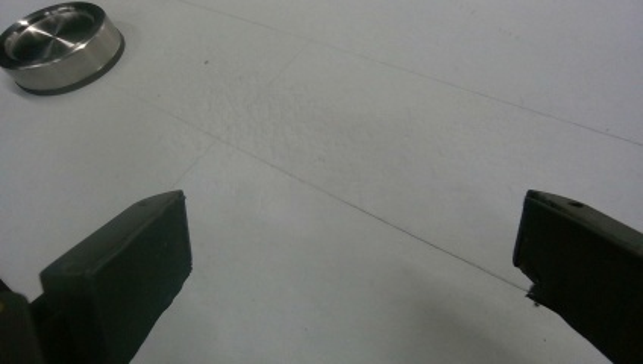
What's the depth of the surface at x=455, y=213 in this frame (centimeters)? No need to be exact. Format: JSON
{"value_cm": 15}
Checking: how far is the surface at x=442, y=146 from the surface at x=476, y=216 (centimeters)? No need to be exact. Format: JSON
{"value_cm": 4}
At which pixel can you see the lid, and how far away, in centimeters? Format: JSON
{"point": [61, 46], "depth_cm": 21}
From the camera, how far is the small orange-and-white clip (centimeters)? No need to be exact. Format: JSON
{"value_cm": null}
